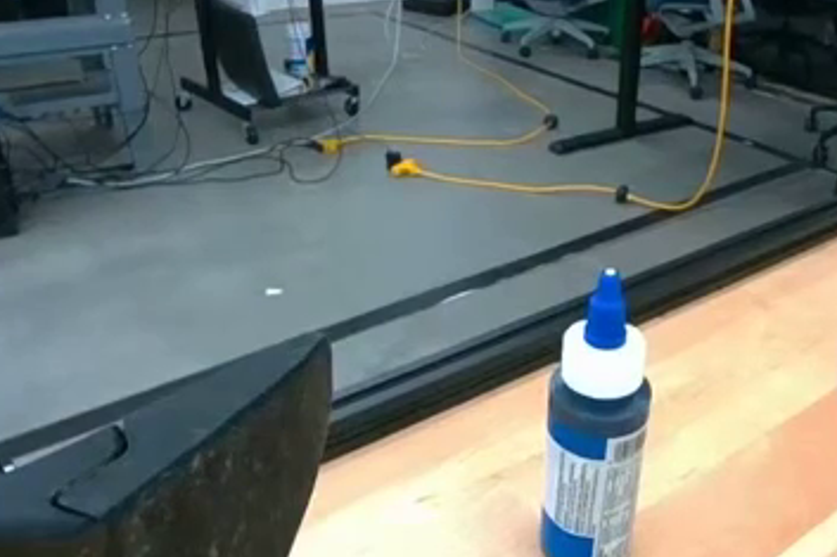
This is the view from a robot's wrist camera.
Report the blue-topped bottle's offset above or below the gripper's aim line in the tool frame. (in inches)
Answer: 4.0 inches down
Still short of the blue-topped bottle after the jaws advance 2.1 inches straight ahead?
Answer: yes
